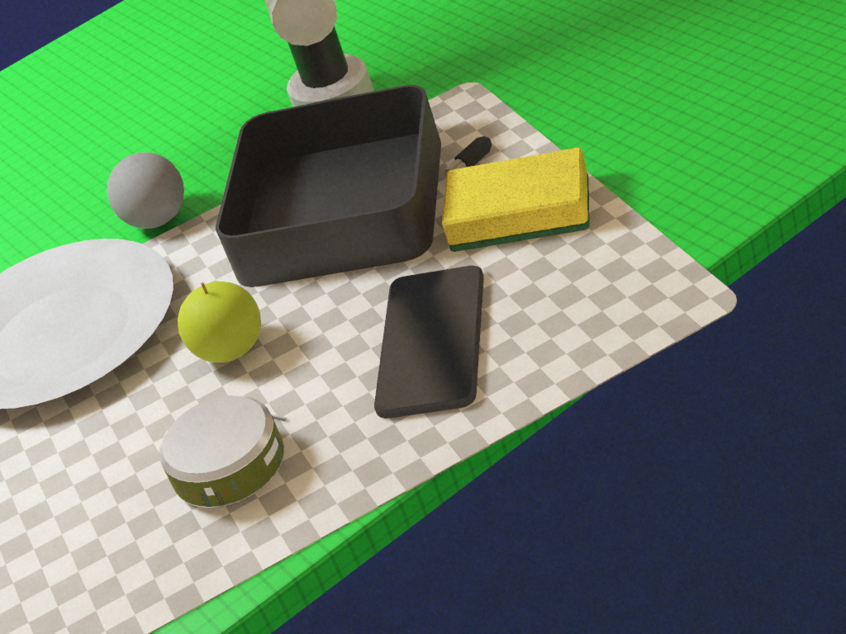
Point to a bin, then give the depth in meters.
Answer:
(330, 182), 1.429 meters

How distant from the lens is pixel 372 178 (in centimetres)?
141.6

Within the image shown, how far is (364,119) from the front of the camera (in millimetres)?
1445

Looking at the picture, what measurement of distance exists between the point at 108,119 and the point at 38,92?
0.13 meters

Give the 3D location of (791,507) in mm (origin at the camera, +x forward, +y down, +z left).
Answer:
(2261, 262, -507)

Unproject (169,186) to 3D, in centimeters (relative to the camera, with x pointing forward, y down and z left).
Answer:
(141.6, -11.3, 21.9)

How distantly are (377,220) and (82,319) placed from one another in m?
0.27

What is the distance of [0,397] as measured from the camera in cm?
129.7

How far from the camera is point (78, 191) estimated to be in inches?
60.45

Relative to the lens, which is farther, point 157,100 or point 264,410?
point 157,100

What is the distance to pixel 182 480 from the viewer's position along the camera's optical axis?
1.14 metres

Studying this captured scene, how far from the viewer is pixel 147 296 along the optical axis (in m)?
1.35

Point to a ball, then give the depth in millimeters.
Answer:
(145,190), 1406 millimeters

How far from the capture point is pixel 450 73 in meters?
1.52

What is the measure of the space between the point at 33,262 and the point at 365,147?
12.10 inches

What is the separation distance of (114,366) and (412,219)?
261mm

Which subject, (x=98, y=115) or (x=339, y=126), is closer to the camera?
(x=339, y=126)

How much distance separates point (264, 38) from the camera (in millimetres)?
1670

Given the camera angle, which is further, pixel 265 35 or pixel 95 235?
pixel 265 35
